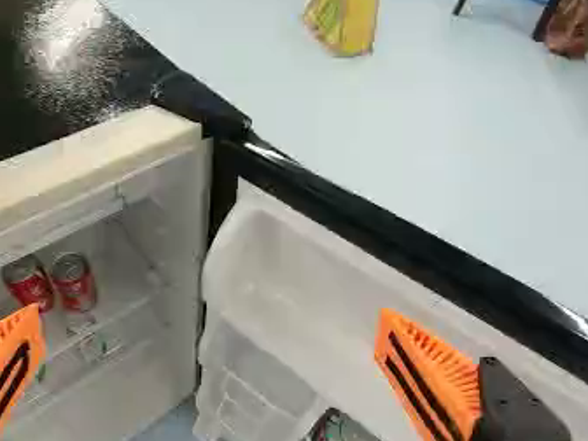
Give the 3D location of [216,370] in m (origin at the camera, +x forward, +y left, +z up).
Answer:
(0.552, 0.105, -0.204)

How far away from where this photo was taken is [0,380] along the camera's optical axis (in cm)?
12.4

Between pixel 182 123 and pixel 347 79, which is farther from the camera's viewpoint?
pixel 347 79

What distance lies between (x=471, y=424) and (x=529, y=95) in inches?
92.58

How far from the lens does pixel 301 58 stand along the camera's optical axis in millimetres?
2062

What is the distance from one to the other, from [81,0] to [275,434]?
2.044 feet

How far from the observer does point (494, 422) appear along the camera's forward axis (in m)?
0.126

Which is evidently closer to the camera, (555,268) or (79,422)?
(79,422)

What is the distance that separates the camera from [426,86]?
81.18 inches

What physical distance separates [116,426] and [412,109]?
1.668 metres

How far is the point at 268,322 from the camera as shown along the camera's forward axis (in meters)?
0.446

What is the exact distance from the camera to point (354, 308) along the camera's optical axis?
404 mm

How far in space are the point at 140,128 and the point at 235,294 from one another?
0.200 m

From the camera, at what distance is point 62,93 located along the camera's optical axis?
36.4 centimetres

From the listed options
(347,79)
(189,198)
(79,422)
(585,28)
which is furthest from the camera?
(585,28)

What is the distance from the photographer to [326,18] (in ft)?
6.996

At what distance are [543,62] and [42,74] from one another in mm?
2588

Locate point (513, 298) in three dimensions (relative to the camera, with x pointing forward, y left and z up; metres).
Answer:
(0.316, -0.145, -0.053)

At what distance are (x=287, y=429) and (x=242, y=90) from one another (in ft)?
5.073

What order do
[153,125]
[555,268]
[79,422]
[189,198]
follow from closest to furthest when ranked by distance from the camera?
[153,125]
[189,198]
[79,422]
[555,268]

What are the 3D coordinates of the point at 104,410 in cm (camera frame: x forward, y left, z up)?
(79.3, 38.7, -39.4)

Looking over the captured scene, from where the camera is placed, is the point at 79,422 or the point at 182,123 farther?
the point at 79,422

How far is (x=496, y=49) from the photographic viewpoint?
7.929 feet
